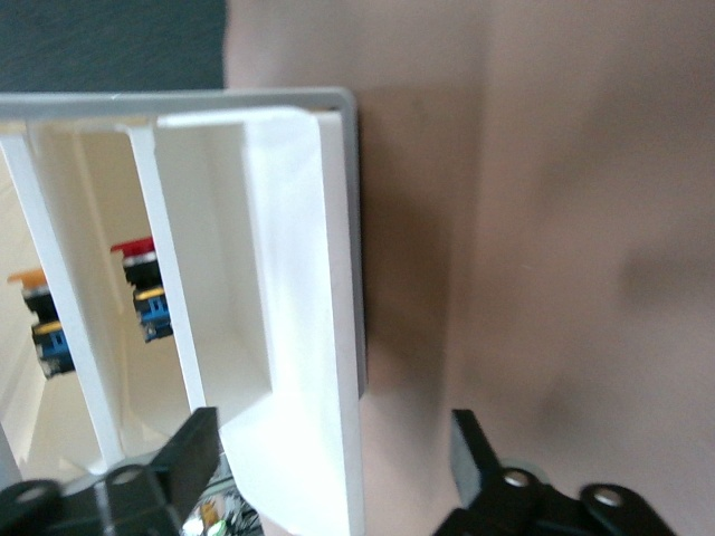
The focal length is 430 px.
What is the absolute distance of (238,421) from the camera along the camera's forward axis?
432 millimetres

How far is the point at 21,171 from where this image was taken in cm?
22.4

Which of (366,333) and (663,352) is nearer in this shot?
(663,352)

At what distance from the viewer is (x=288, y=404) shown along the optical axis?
0.353 metres

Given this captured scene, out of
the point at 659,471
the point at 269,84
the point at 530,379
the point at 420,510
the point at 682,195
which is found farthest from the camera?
the point at 269,84

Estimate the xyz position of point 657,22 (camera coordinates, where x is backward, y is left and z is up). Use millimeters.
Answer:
(-148, -102, 86)

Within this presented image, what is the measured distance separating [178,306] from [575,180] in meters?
0.251

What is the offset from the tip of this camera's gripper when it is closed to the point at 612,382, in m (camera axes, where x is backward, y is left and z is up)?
(-0.023, -0.120, 0.014)

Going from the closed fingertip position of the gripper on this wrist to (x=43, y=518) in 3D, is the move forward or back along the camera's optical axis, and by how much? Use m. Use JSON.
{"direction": "back", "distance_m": 0.067}

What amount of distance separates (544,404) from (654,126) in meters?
0.140

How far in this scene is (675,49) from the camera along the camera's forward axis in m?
0.145

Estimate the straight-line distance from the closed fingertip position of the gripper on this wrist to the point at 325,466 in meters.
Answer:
0.143

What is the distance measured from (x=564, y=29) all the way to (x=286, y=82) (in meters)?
0.347

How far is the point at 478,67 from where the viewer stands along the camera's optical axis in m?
0.223

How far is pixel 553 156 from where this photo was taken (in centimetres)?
19.3

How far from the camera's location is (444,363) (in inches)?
11.78

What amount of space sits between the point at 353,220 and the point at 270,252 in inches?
3.59

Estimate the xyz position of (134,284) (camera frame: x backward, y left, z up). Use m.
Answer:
(-0.324, 0.170, -0.009)

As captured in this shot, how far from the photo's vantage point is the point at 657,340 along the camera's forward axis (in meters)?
0.167

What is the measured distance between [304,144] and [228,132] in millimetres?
136

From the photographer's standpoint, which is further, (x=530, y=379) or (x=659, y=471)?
(x=530, y=379)

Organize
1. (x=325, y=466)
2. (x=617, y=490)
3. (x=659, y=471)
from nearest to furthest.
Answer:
(x=617, y=490), (x=659, y=471), (x=325, y=466)

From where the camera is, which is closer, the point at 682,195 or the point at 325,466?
the point at 682,195

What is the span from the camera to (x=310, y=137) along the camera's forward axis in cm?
19.6

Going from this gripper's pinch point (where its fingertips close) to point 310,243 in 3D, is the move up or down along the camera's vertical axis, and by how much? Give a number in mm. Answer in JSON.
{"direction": "up", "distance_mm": 77}

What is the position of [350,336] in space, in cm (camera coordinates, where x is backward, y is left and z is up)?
(-22.8, 0.6, -3.4)

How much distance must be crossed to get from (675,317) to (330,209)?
0.475 feet
